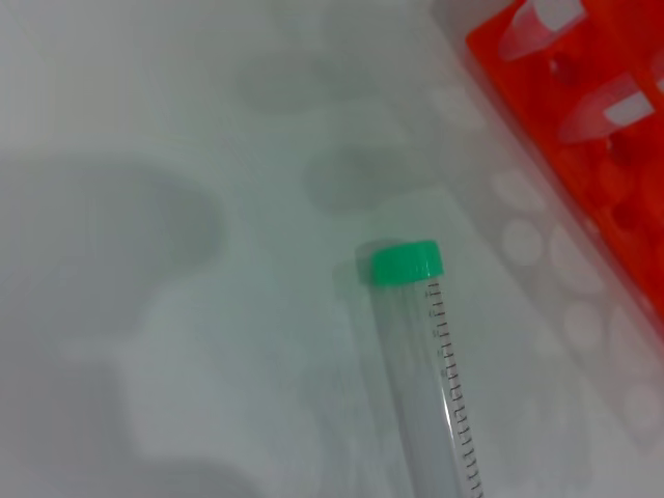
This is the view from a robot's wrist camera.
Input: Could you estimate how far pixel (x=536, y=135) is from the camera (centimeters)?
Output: Pixel (x=536, y=135) sits about 22.1 cm away.
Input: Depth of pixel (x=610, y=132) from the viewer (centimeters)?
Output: About 20.6 cm from the camera.
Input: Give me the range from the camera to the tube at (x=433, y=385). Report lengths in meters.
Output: It's roughly 0.198 m from the lens.
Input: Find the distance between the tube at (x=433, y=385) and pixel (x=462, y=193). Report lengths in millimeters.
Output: Somewhere around 65 mm.
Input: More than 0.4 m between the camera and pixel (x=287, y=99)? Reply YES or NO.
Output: NO
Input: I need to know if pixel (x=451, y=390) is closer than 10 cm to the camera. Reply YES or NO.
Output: NO
